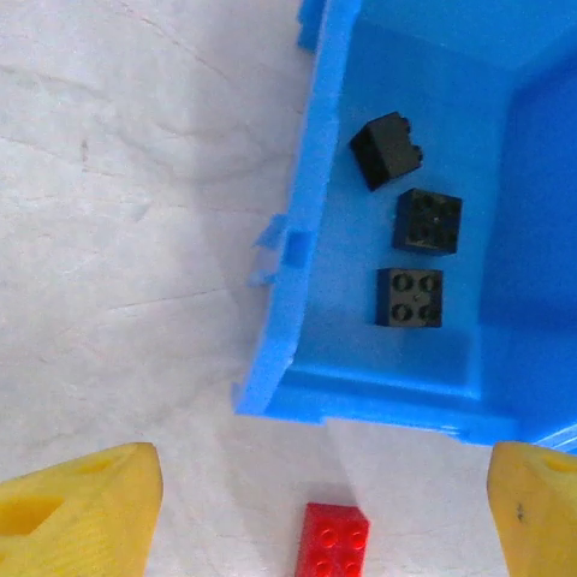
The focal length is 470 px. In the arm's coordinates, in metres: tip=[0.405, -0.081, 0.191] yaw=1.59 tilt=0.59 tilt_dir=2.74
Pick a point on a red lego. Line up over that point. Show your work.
Red lego: at (335, 531)
Where the gripper would land: (258, 398)
Error right in the image: about 0.047 m
Error up in the image: about -0.079 m
Image right, in the arm's axes = (cos(yaw), sin(yaw)) = (cos(1.59), sin(1.59)) = (-0.019, 1.000)
Image up, in the arm's axes = (-sin(yaw), cos(yaw)) = (-1.000, -0.019)
Move = error right * image right + error up * image up = 0.047 * (-0.019, 1.000) + (-0.079) * (-1.000, -0.019) = (0.078, 0.049) m
Goal = tip + move = (0.405, -0.081) + (0.078, 0.049) = (0.483, -0.032) m
Distance to move = sqrt(0.078^2 + 0.049^2) = 0.092 m
Lined up already (within 0.02 m)? 0.092 >= 0.02, so no
